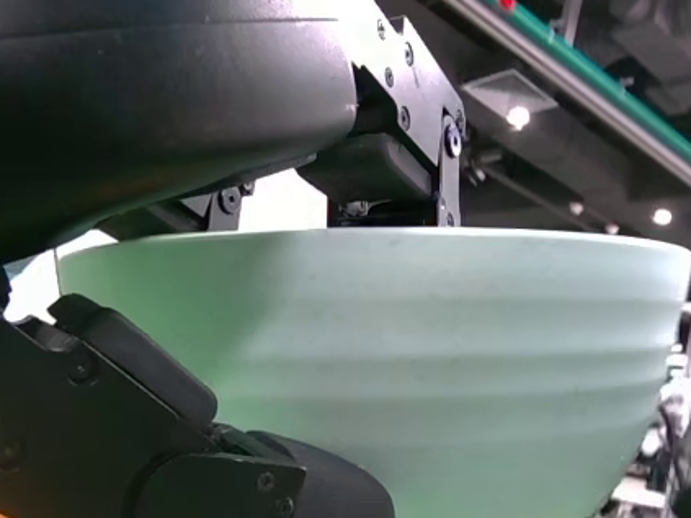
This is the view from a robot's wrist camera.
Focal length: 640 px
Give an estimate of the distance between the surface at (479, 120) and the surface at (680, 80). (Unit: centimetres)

139.1 centimetres

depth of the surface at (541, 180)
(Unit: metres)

5.467 metres

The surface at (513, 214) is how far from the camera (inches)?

232.7 inches

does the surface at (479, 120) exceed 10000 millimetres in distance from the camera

no

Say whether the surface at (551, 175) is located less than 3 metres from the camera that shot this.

no

